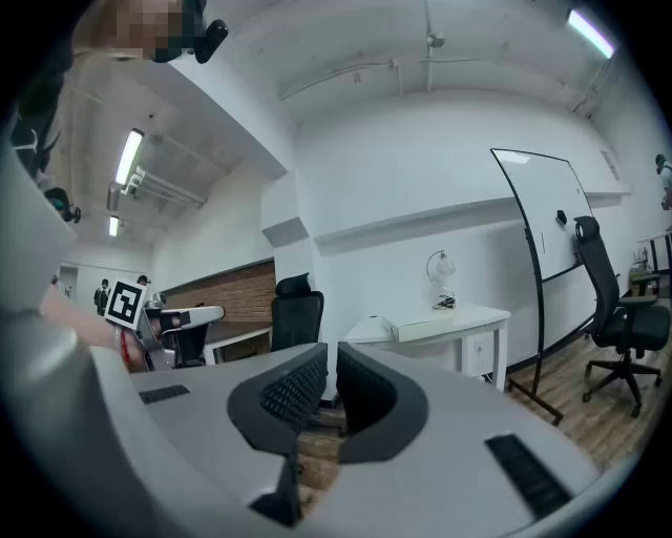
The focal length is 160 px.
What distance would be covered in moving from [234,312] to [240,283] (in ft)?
1.375

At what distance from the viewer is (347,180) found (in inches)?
55.14

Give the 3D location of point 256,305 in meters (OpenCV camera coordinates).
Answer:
(-0.949, 0.475, 1.756)

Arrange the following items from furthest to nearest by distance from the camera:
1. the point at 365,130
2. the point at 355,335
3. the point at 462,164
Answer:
the point at 365,130
the point at 462,164
the point at 355,335

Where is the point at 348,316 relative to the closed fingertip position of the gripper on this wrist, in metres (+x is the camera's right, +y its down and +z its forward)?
(0.113, 0.404, 1.268)

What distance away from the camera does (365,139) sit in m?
1.411

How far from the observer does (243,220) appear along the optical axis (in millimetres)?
1850

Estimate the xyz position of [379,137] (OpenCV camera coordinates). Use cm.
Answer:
(45.3, -134.1, 136.4)

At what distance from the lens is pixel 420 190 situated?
1163mm

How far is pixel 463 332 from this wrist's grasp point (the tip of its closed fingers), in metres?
0.811

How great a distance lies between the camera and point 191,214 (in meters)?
2.553

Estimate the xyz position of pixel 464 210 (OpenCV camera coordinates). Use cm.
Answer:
(113.2, -48.4, 113.6)

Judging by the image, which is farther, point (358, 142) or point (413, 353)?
point (358, 142)

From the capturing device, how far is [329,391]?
114.8 cm

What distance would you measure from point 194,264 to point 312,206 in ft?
7.691

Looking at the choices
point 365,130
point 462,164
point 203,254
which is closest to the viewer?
point 462,164

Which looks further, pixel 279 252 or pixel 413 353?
pixel 279 252

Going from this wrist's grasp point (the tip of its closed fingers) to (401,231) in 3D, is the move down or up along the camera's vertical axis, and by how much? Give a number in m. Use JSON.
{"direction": "up", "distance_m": 0.350}

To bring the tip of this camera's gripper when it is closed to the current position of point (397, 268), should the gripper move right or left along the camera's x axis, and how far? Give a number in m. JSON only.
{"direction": "right", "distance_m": 0.525}

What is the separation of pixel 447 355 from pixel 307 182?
6.793 ft

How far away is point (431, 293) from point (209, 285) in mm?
2969

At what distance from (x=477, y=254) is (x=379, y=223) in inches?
34.94

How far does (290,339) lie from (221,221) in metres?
2.079

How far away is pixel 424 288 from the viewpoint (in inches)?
47.16

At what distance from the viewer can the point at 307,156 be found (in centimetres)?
161.9

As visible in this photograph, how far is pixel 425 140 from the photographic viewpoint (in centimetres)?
120.2

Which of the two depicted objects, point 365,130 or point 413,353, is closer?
point 413,353
